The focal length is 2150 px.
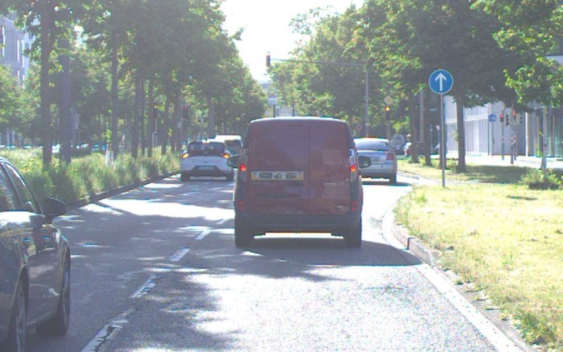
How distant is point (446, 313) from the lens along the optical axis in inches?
744

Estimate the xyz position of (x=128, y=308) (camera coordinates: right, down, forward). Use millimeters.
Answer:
(-1380, 1184, 19418)

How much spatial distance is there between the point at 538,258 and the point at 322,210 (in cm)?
492

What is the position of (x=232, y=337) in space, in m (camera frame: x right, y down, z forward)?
(-0.38, 1.25, 16.75)

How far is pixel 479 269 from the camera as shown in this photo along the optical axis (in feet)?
74.5

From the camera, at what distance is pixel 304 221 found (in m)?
28.4

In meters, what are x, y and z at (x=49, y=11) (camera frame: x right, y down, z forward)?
(-5.45, -3.85, 50.76)

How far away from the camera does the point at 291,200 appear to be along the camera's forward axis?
93.1 feet

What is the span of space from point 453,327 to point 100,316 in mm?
3096

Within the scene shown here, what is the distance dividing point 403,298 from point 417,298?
0.14 meters

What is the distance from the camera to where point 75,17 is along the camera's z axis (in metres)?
52.4

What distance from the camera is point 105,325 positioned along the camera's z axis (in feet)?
58.5

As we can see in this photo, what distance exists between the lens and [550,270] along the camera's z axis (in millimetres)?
22356

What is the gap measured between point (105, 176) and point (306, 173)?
75.8ft

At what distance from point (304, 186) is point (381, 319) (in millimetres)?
10028

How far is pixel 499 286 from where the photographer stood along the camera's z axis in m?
20.7

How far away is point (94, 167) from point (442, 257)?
25.8 meters

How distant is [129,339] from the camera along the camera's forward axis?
16654mm
